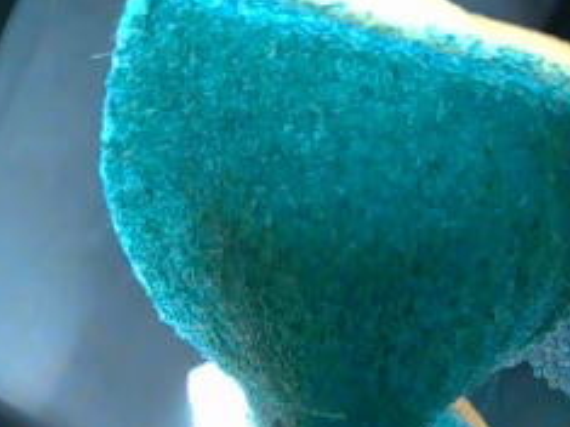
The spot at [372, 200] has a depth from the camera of 7.4 centimeters.
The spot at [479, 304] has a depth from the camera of 7.5 centimeters.
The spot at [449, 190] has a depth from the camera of 7.3 centimeters.
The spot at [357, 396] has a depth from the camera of 7.9 centimeters.
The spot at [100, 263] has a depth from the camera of 29.1 centimeters.
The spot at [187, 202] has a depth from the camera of 8.1 centimeters.
